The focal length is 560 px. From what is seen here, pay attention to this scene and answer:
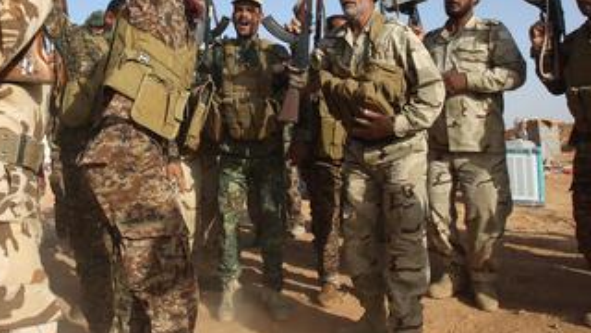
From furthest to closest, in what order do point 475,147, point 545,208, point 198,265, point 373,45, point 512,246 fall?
1. point 545,208
2. point 512,246
3. point 198,265
4. point 475,147
5. point 373,45

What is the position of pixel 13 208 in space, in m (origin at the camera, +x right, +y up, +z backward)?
(-0.92, -0.14, -1.75)

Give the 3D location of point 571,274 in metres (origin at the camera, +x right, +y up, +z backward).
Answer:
(2.67, -1.03, -6.44)

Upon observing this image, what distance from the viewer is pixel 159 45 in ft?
10.1

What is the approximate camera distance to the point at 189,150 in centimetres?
524

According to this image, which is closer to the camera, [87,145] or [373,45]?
[87,145]

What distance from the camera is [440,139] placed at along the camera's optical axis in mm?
5528

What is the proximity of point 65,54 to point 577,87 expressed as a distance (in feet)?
13.5

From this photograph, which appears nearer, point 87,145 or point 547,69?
point 87,145

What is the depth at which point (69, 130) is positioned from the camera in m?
4.52

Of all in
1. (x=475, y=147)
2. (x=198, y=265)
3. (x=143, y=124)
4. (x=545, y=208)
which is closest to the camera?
(x=143, y=124)

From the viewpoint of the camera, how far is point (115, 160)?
294 cm

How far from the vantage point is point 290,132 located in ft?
24.9

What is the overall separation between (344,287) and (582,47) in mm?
2975

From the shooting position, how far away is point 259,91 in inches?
210

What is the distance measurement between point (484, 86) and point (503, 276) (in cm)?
211

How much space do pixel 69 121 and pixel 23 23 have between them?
246cm

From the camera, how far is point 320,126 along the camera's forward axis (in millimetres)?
6094

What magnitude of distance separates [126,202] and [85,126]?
5.32 feet

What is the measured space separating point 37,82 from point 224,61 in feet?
12.4

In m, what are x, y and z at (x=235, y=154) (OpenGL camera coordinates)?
(-0.58, 0.12, -5.31)

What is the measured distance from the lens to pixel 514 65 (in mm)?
5449

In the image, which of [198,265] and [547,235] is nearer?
[198,265]
